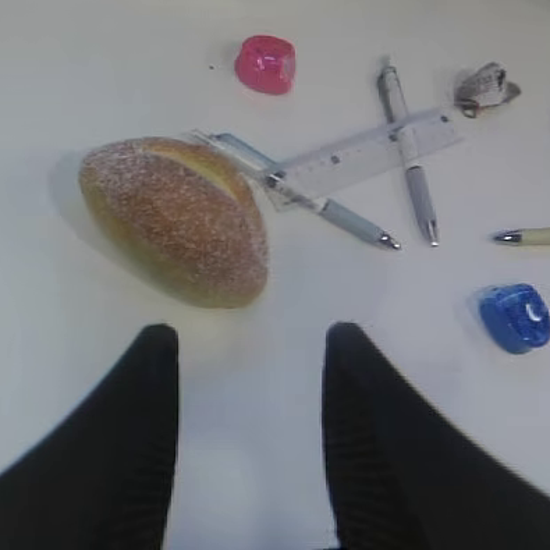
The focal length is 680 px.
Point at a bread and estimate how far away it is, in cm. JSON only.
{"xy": [166, 198], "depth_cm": 33.1}
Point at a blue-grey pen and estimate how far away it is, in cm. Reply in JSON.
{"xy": [389, 82], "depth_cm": 48.8}
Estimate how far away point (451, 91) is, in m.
0.516
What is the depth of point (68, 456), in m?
0.078
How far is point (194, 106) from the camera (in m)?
0.437
